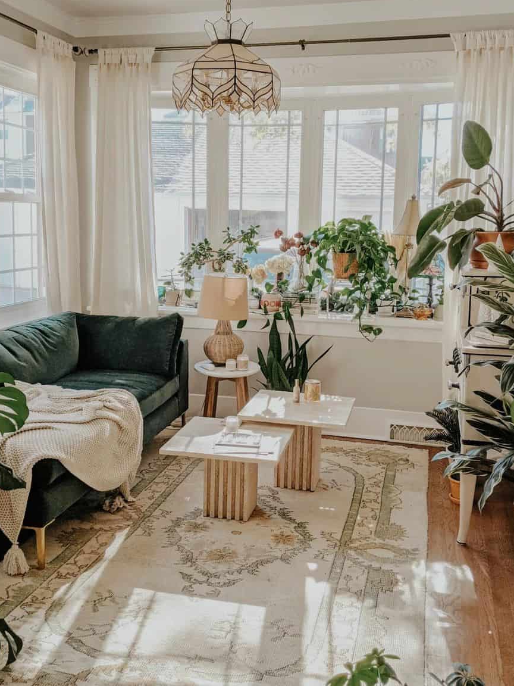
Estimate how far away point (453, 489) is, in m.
3.604
